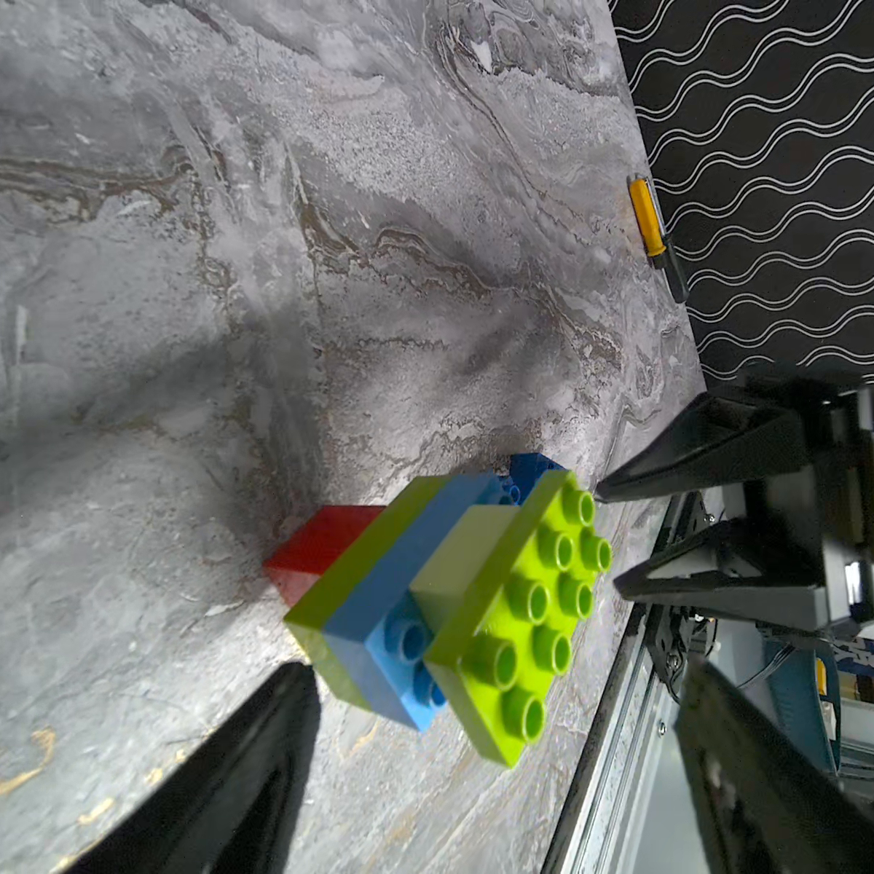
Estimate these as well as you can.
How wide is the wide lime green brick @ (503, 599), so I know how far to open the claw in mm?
42
